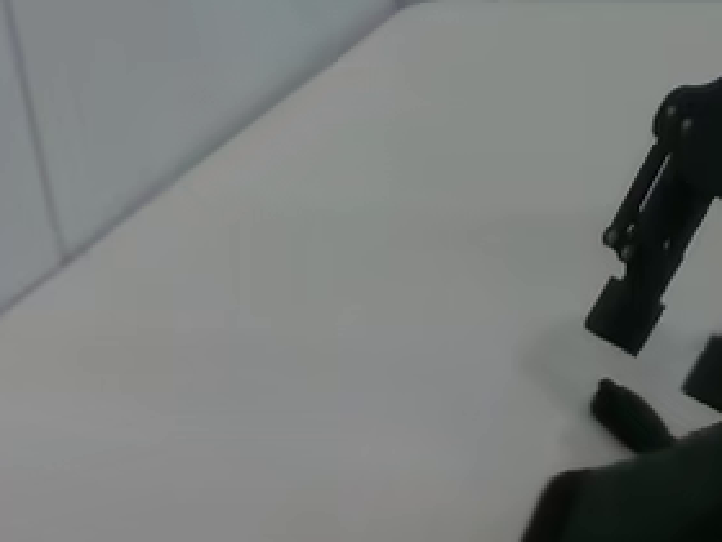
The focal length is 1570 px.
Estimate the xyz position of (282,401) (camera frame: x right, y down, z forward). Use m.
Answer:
(-0.029, 0.047, 0.573)

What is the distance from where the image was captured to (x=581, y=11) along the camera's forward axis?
37.47 inches

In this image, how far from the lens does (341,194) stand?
73.9 centimetres

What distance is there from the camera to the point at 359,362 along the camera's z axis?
0.593 meters

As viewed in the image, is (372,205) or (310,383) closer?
(310,383)

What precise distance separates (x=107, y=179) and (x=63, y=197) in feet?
0.113

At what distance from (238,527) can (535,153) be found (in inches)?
12.45

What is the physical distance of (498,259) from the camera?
2.166 ft

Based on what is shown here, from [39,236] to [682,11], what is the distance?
1.423ft

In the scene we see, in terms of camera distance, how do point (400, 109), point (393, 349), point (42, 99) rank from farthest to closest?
point (400, 109), point (42, 99), point (393, 349)

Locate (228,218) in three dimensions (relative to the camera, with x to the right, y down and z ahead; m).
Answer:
(-0.062, -0.025, 0.727)

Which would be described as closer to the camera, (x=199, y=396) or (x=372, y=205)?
(x=199, y=396)

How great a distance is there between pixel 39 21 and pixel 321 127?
19.7cm

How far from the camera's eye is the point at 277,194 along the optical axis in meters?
0.747

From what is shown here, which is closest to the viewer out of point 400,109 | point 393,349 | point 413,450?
point 413,450

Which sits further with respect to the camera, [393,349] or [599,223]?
[599,223]

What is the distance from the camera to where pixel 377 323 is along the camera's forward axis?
0.619 meters

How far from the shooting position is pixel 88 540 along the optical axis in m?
0.508

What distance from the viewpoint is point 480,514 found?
498mm

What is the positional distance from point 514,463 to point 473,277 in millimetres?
139

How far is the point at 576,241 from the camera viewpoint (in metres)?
0.668

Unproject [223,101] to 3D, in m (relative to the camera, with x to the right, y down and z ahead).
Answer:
(-0.072, -0.088, 0.809)

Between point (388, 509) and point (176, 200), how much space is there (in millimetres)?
287
